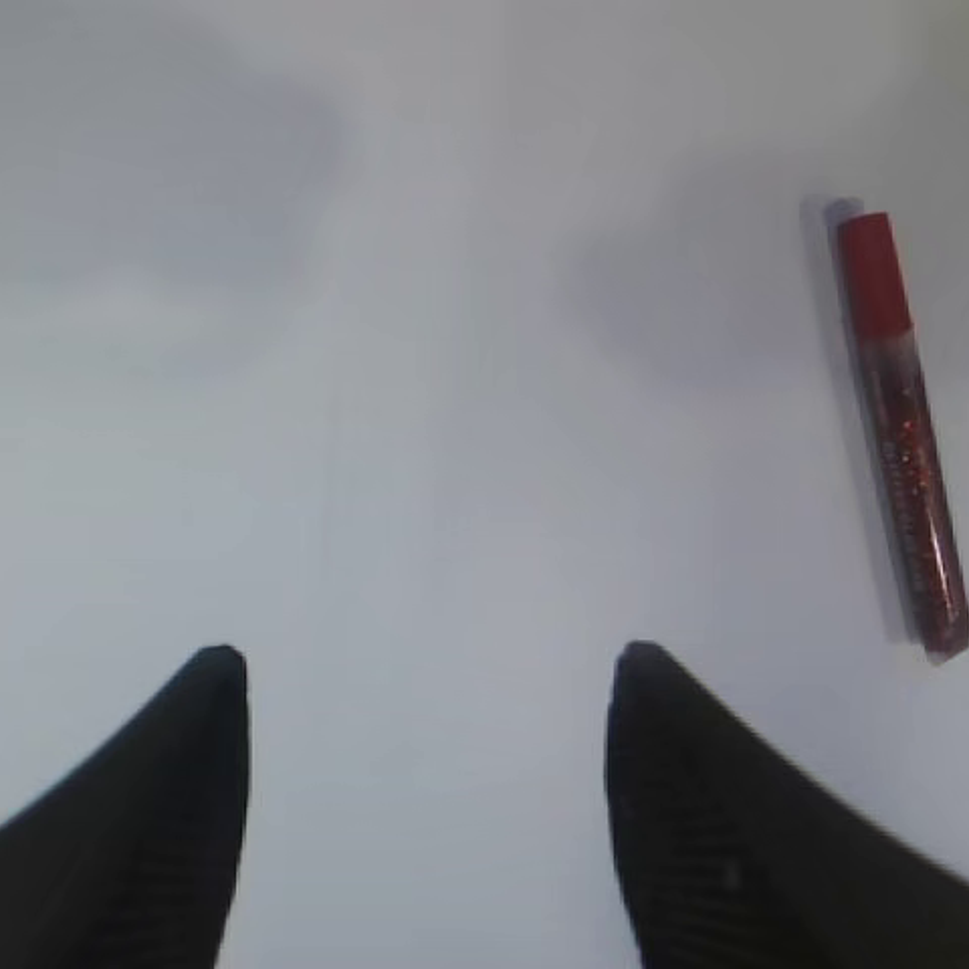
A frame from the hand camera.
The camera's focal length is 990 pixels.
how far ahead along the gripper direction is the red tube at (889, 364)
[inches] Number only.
6.3
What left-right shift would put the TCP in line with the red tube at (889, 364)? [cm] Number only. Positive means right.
+12.5
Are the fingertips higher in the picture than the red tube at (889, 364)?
no
